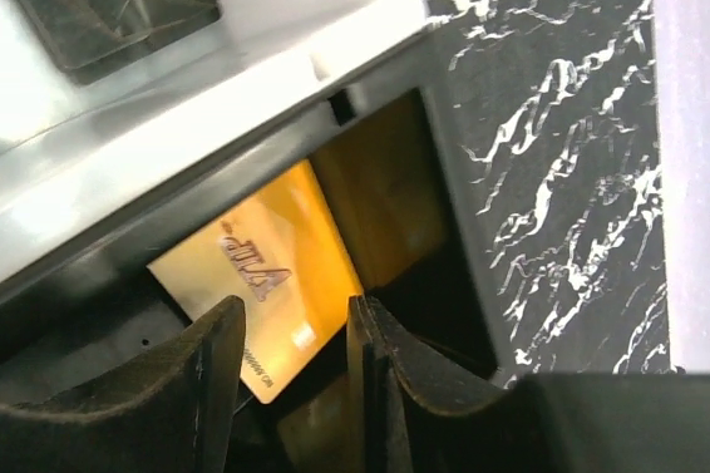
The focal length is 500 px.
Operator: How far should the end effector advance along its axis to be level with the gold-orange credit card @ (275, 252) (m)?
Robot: Around 0.03 m.
